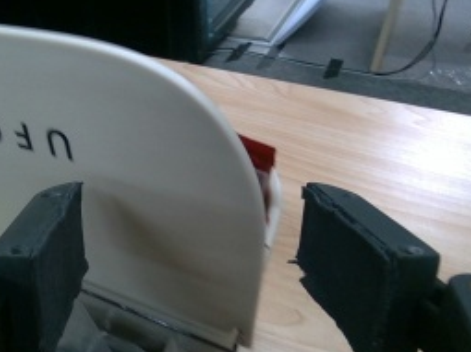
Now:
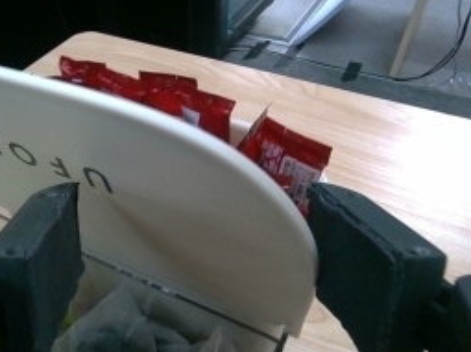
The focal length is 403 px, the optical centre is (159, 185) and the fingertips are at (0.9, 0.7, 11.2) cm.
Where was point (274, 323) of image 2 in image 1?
[228, 332]
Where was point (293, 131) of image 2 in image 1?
[248, 136]
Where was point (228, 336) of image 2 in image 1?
[185, 348]
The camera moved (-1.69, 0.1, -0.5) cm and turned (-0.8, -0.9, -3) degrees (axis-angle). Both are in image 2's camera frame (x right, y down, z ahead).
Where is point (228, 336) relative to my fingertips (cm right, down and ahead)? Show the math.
Match in image 1: (185, 348)
Lens distortion: small
Without the rotation = (185, 348) rotated by (0.8, 0.9, 3) degrees = (183, 343)
Disparity in x = 183 - 228 = -45 px
Pixels from centre = 183 - 159 = 24 px
Depth = (focal length * move right - pixels from centre * move ahead) / disparity = (403 * (-1.69) - 24 * (-0.5)) / (-45) = (-681.07 - (-12)) / (-45) = -669.07 / (-45) = 14.9 cm
Right of the camera = (x - centre x) * depth / focal length = (228 - 159) * 14.9 / 403 = 2.6 cm
Down from the camera = (y - centre y) * depth / focal length = (336 - 185) * 14.9 / 403 = 5.6 cm
Offset = (right, down, depth) - fingertips = (2.6, 5.6, 14.9) - (0.9, 0.7, 11.2) = (1.7, 4.9, 3.7) cm
Between the fingers? no
